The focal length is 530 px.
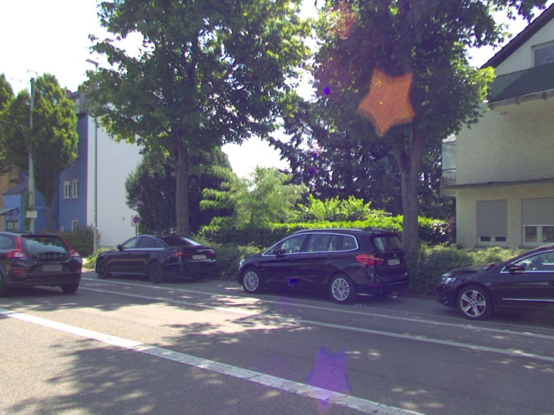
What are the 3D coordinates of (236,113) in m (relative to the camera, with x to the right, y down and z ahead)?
(-1.51, -3.49, 20.33)

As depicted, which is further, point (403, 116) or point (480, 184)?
point (480, 184)

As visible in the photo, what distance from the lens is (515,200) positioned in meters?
19.2

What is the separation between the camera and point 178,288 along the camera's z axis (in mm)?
14872

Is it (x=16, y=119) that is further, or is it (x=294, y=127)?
(x=294, y=127)

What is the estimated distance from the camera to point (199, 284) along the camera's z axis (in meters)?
15.8

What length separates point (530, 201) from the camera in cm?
1879

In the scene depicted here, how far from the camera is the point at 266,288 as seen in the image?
510 inches

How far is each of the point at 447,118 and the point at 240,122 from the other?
10061mm

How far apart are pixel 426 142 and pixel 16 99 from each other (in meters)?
28.7

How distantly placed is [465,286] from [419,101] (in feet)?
15.6

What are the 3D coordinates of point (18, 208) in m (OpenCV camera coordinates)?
(-17.58, 0.05, 36.74)

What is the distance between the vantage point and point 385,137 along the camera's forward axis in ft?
43.7

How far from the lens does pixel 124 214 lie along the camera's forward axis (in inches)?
1478

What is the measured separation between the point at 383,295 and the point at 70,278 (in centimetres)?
684

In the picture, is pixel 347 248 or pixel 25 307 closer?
pixel 25 307

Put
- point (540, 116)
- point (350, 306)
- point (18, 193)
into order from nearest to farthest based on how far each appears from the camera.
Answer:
point (350, 306) → point (540, 116) → point (18, 193)

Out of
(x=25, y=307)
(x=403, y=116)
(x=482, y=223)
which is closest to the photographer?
(x=25, y=307)

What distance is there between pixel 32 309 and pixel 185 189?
11.4 m

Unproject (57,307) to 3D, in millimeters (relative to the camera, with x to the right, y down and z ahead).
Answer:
(-3972, 1777, 9721)

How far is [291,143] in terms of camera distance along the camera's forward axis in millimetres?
39488

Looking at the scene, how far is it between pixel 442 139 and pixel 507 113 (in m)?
7.89

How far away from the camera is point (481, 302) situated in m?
9.22
